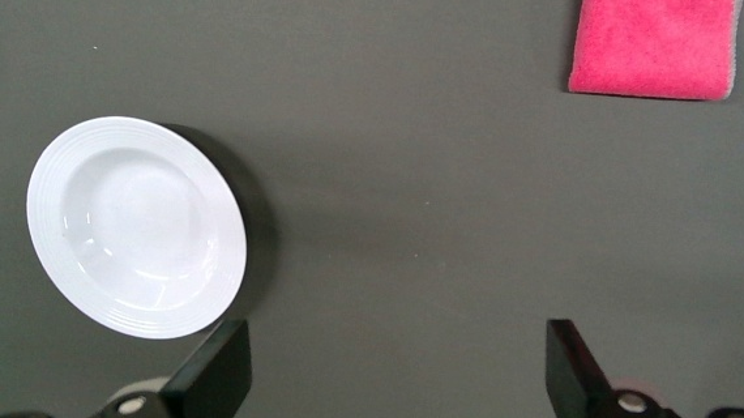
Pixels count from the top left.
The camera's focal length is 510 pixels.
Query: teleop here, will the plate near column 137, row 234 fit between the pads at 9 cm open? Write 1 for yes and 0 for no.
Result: 0
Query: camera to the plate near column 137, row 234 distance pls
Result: 48.9 cm
